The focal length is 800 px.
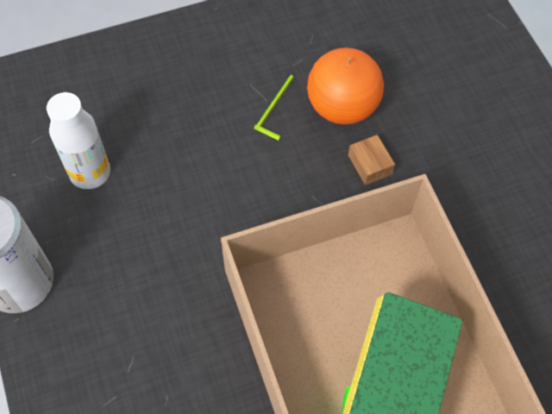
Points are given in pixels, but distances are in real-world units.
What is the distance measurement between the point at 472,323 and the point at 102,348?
0.342 meters

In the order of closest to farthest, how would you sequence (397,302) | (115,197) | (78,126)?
(397,302) → (78,126) → (115,197)

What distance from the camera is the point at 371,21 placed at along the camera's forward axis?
0.929 metres

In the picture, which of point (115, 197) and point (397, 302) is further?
point (115, 197)

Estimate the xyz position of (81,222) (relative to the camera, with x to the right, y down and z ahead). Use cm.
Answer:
(-19.5, 1.5, 80.7)

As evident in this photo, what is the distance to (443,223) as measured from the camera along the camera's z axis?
0.729 metres

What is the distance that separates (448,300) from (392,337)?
0.406ft

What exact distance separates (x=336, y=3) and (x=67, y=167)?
37.2cm

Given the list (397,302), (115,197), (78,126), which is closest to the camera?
(397,302)

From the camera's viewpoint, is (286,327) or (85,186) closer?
(286,327)

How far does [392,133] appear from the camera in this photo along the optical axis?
858 mm

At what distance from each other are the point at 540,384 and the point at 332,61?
1.213 ft

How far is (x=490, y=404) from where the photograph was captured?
72.1 centimetres

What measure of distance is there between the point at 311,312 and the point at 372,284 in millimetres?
66

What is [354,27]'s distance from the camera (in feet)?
3.033

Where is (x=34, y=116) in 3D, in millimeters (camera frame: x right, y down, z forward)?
(-259, -98, 865)

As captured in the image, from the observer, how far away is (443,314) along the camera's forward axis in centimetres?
67.8

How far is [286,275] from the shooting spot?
0.778m

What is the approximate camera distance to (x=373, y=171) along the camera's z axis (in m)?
0.813

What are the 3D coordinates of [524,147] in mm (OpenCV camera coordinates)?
(265, -63, 850)

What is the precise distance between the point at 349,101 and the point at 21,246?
0.345m

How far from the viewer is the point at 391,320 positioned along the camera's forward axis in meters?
0.669
